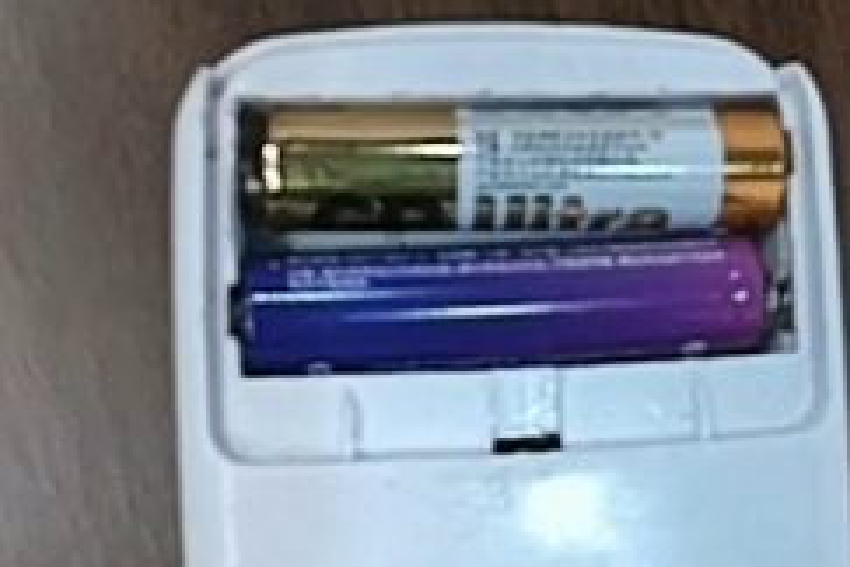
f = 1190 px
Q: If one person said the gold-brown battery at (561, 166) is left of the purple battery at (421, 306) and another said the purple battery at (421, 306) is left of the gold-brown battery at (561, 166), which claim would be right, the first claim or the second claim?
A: The second claim
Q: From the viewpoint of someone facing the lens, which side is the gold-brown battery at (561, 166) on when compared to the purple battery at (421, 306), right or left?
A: Left
